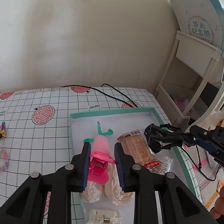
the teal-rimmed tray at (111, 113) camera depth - 285 millimeters
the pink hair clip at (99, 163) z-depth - 106 millimeters
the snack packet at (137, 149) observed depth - 198 millimeters
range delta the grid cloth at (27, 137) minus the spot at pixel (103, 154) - 99 millimeters
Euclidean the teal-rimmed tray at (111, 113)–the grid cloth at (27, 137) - 216 millimeters
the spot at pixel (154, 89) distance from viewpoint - 550 millimeters
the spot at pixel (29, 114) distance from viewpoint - 255 millimeters
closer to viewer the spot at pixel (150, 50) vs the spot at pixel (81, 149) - the spot at pixel (81, 149)
